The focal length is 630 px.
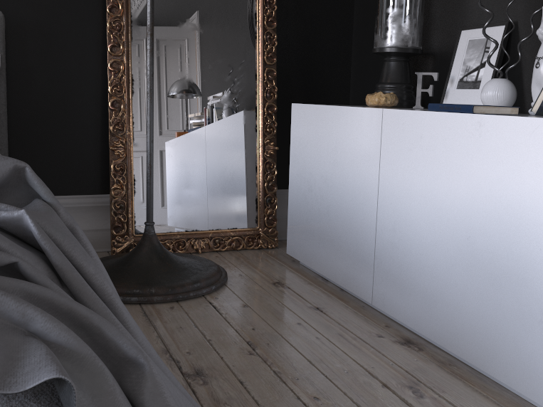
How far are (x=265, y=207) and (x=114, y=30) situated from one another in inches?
52.0

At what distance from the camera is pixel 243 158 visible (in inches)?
148

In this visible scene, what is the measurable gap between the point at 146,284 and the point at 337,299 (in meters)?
0.87

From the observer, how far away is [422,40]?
338cm

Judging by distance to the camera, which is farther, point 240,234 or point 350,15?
point 350,15

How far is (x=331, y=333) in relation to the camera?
2.50 meters

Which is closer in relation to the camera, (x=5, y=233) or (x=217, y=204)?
(x=5, y=233)

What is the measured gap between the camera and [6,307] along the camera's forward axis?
39.9 inches

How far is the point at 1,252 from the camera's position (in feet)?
3.69

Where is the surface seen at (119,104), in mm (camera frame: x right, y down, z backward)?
(-825, -538, -3459)

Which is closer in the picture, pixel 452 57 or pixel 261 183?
pixel 452 57

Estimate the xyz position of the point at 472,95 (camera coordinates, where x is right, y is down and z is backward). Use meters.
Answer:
(0.93, -0.50, -2.88)

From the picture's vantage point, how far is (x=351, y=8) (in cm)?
404

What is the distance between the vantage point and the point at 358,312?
2.75 meters

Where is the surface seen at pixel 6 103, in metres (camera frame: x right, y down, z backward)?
(-1.36, -0.51, -3.28)

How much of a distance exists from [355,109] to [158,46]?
4.34 ft

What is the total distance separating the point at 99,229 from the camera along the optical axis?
365 centimetres

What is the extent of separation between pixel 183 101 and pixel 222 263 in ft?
3.10

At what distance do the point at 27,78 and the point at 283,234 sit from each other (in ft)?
5.79

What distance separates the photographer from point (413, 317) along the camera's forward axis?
95.8 inches

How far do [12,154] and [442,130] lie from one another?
2.34 metres

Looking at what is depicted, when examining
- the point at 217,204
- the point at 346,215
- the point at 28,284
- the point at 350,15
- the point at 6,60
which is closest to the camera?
the point at 28,284

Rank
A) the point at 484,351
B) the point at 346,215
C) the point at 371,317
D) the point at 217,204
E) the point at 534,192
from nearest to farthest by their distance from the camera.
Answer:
the point at 534,192 → the point at 484,351 → the point at 371,317 → the point at 346,215 → the point at 217,204
